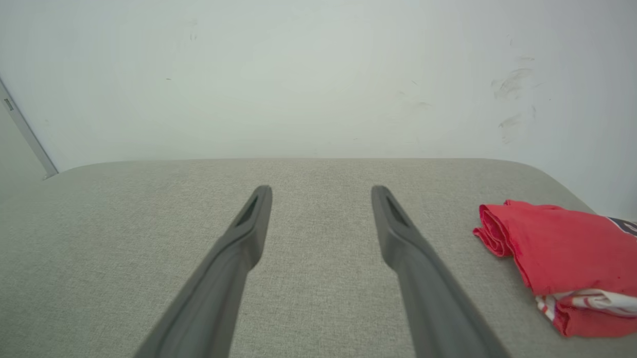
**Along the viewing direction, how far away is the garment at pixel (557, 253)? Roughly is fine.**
about 23 cm

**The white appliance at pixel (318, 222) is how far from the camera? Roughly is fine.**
This image doesn't seem to have a white appliance in it.

